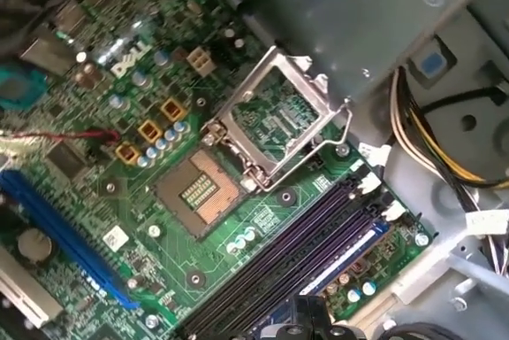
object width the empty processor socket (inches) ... 1.6
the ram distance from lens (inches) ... 7.4
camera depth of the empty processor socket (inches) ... 8.2
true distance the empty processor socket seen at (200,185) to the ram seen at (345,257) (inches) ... 3.7
